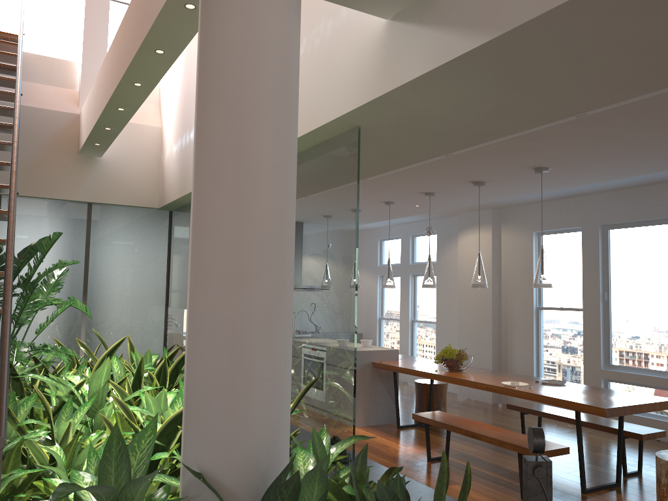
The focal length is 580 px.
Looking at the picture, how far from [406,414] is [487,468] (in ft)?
7.29

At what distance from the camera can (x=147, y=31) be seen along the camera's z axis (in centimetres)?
286

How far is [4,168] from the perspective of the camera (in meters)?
3.49

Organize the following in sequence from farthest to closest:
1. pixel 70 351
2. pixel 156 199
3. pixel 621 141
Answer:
pixel 156 199
pixel 70 351
pixel 621 141

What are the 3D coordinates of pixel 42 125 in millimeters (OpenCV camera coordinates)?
(-2668, -1142, 5287)

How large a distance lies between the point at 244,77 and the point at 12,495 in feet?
6.80

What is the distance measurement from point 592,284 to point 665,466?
332cm

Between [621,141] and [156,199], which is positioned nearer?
[621,141]

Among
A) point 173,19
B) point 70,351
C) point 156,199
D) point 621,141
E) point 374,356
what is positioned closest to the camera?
point 173,19

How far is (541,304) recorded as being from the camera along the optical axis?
24.9 ft

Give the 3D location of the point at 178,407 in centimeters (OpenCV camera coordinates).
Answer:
(-78, 78, 289)

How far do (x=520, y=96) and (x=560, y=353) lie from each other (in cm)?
566

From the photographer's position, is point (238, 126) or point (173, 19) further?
point (173, 19)

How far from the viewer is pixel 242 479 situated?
1.63 meters

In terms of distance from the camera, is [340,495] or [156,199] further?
[156,199]

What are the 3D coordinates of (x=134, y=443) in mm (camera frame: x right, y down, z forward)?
(-644, 623, 1862)

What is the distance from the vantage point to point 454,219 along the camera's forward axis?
901cm

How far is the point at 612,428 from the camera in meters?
4.83

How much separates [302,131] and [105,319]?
3.48m

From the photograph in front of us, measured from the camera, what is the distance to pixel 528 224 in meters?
7.73

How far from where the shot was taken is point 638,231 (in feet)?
21.2

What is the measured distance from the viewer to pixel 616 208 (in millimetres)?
6633

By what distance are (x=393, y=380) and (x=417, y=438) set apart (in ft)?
2.78
